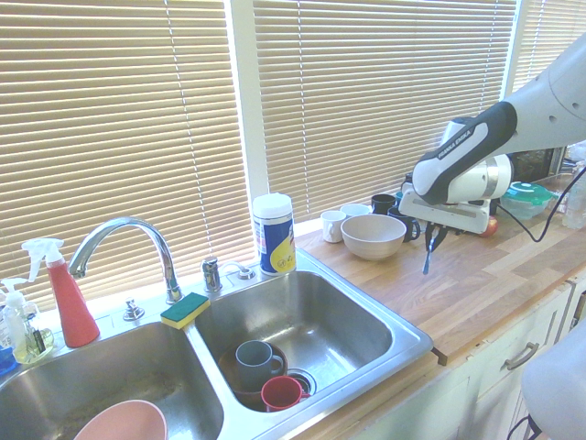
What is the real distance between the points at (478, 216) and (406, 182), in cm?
17.2
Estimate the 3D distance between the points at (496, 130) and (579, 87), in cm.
10.4
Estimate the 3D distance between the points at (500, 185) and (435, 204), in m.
0.12
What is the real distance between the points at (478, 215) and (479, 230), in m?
0.04
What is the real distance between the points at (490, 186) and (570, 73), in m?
0.26
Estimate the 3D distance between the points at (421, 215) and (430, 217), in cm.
2.1
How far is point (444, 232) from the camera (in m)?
0.87
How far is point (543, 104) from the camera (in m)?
0.46
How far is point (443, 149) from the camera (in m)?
0.61
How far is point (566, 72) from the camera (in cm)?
42.5
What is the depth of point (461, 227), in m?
0.84
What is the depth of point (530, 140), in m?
0.49
